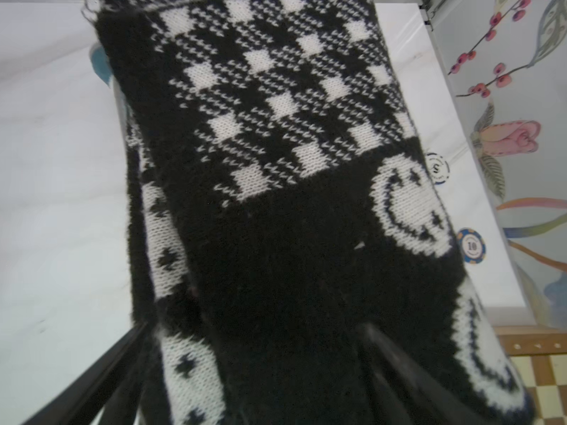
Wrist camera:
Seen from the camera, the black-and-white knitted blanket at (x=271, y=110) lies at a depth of 151 mm.
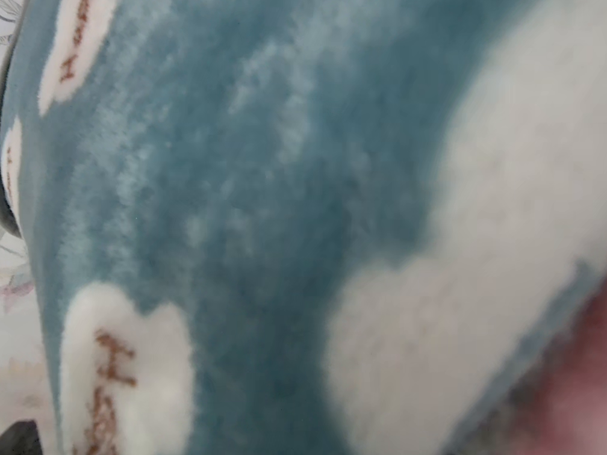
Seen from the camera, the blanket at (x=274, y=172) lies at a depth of 65 mm.
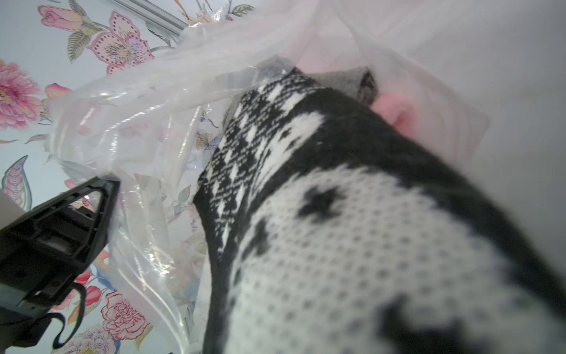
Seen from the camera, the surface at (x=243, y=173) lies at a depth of 147 mm.
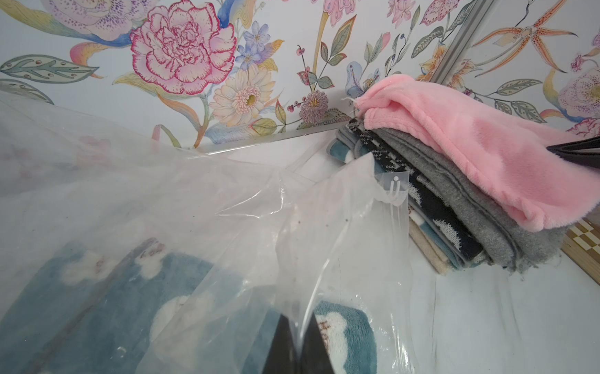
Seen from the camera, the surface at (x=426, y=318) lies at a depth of 329 mm.
